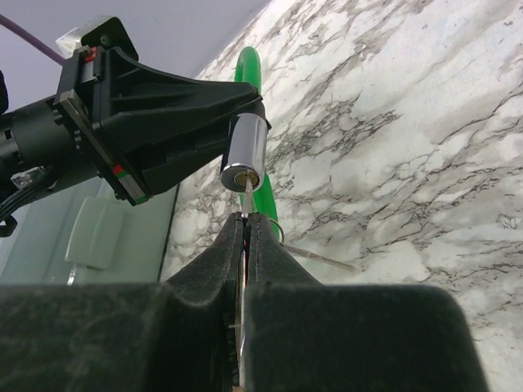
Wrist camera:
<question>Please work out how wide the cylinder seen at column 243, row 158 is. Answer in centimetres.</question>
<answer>1.9 cm</answer>
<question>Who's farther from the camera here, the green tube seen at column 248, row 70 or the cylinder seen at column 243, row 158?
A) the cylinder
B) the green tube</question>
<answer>B</answer>
